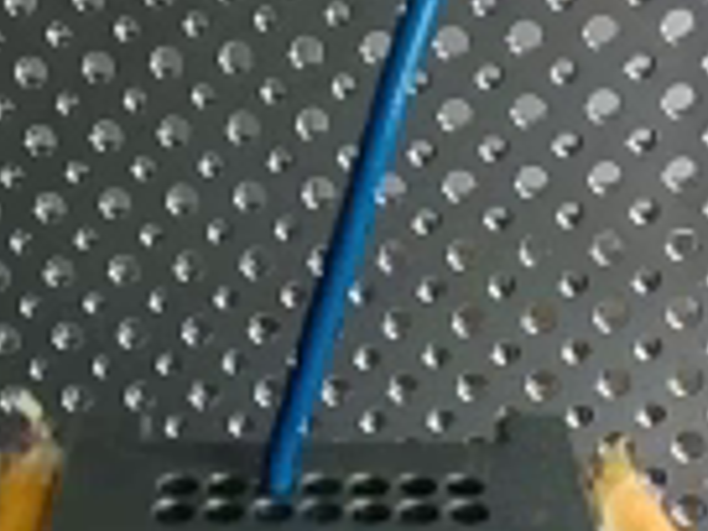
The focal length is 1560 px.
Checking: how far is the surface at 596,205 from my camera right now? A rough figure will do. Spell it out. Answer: forty-four centimetres
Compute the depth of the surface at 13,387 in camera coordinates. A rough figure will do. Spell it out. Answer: forty-seven centimetres
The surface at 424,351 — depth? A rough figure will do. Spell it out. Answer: forty-five centimetres
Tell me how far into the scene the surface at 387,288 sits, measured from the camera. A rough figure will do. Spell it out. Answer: forty-five centimetres
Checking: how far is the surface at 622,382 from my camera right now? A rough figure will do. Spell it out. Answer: forty-five centimetres
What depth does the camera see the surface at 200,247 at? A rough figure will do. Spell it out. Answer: forty-five centimetres
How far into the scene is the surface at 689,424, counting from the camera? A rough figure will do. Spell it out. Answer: forty-five centimetres
